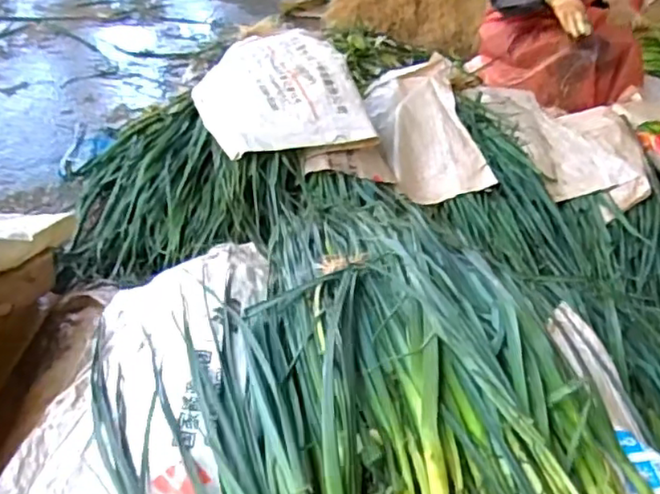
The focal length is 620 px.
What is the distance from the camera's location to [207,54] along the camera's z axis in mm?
2357

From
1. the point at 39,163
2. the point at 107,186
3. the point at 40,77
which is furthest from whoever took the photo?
the point at 40,77

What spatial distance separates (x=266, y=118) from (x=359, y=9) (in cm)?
177.5

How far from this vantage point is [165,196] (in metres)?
1.237

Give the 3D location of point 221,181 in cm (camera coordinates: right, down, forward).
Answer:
(-20.6, -12.4, 117.0)

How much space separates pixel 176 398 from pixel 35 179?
3.447 ft

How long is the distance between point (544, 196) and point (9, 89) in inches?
63.53

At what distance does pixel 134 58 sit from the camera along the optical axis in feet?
7.455

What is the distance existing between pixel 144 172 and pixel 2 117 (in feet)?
2.448

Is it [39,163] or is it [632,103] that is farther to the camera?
[632,103]

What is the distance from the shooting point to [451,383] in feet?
2.101

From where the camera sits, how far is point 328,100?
124.7cm

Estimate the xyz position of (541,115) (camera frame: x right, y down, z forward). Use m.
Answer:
(0.579, -0.361, 1.692)

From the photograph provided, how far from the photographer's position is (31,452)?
0.591 m

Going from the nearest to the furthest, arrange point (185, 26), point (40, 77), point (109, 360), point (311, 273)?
point (109, 360) → point (311, 273) → point (40, 77) → point (185, 26)

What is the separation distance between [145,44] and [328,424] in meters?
2.236

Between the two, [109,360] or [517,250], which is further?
[517,250]

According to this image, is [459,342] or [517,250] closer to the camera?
[459,342]

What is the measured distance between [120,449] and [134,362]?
0.470 feet

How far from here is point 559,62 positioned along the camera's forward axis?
5.996 feet

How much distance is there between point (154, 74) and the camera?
85.34 inches

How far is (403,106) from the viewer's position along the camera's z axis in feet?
4.866

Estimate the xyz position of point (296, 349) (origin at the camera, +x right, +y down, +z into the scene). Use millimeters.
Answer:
(-39, 119, 719)
